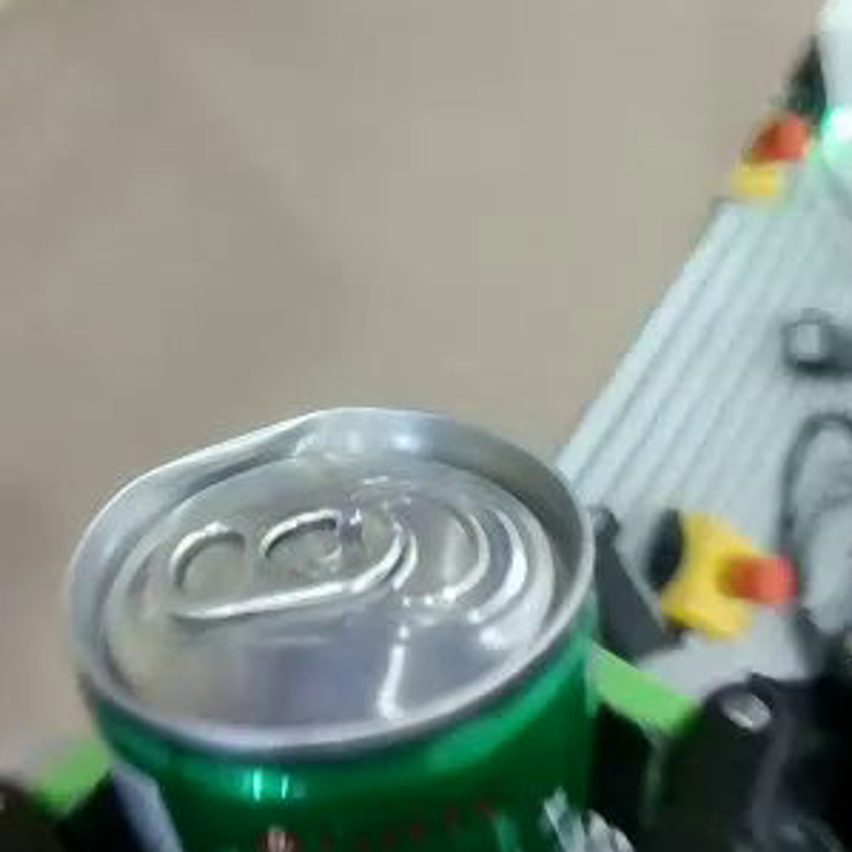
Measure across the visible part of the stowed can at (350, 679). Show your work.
Actual size ≈ 5.2 cm
Edge pixels: (98, 718), (591, 642)
Apparent size = √((591 − 98)² + (718 − 642)²) = 499 px
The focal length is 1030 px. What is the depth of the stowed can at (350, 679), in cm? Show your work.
Distance from the camera = focal length × actual size ÷ apparent size = 1030 × 5.2 ÷ 499 = 10.7 cm
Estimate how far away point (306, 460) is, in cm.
12.4
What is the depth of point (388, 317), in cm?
47.7
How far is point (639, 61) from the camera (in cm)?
57.3
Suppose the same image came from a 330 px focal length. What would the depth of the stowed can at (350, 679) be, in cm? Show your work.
Distance from the camera = focal length × actual size ÷ apparent size = 330 × 5.2 ÷ 499 = 3.4 cm
